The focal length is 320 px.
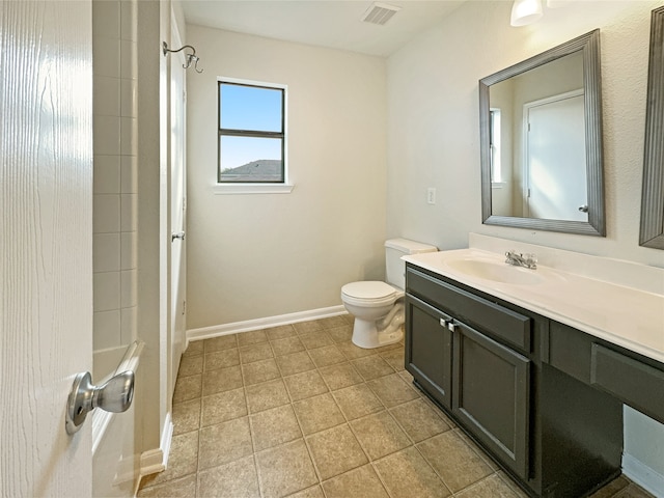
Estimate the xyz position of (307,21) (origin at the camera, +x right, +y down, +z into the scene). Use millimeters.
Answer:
(-180, -1680, 2396)

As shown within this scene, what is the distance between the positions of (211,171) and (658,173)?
2.61 m

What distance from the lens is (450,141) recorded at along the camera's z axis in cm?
233

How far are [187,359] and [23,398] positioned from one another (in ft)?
7.39

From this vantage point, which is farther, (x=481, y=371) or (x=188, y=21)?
(x=188, y=21)

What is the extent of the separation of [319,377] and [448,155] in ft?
5.93

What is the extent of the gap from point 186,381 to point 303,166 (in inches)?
74.5

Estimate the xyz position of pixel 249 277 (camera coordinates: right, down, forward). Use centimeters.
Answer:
(-72, 25, 282)

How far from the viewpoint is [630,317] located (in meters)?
1.04

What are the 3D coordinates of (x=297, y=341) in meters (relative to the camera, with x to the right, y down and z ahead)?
(-0.28, 0.75, 2.64)

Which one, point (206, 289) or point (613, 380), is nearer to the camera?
point (613, 380)

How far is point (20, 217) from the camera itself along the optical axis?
0.33m

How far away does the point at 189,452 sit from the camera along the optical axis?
153cm

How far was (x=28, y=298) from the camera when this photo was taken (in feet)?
1.14

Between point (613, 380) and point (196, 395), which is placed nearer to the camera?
point (613, 380)

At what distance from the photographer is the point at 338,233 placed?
10.1 feet

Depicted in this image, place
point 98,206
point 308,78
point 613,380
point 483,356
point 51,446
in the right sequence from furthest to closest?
point 308,78 > point 483,356 > point 98,206 > point 613,380 > point 51,446

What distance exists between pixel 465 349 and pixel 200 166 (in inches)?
88.3

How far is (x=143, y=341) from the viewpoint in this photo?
53.1 inches

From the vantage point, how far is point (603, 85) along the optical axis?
1.44 meters

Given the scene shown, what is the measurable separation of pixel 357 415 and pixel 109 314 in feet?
4.29

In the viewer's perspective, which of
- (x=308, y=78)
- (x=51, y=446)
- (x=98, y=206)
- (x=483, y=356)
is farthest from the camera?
(x=308, y=78)

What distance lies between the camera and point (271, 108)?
9.33 feet
